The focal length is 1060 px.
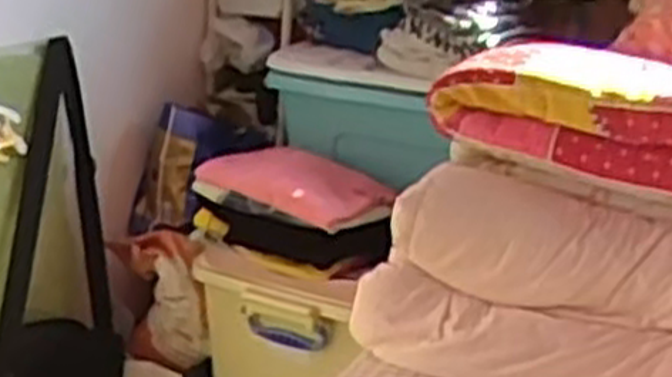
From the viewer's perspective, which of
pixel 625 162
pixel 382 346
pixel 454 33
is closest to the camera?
pixel 625 162

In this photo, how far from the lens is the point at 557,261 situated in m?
1.12

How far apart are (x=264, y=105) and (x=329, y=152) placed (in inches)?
9.09

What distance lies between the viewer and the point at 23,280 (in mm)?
1737

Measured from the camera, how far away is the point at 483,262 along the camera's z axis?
1.15 metres

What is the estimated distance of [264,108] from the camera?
2001 millimetres

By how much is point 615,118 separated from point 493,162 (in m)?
0.16

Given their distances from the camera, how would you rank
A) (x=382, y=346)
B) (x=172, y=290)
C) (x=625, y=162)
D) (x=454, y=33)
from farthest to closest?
(x=172, y=290) > (x=454, y=33) > (x=382, y=346) > (x=625, y=162)

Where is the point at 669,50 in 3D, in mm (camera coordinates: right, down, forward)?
(390, -161, 1252)

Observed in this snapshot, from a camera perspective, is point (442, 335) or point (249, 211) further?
point (249, 211)

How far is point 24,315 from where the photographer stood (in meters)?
1.75

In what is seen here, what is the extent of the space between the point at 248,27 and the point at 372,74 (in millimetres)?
383

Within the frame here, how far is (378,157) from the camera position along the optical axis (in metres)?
1.80

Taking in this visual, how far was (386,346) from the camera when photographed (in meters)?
1.19

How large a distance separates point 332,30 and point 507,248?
799 mm

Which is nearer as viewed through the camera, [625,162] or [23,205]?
[625,162]

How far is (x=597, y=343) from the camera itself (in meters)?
1.07

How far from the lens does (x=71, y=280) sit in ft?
5.96

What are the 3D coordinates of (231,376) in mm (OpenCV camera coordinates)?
(-181, 325, 1831)

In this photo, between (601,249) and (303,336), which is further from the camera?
(303,336)

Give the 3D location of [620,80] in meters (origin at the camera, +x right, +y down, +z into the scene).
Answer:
(0.321, -0.122, 1.210)

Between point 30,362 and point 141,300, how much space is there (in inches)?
10.58

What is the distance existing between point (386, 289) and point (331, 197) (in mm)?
387
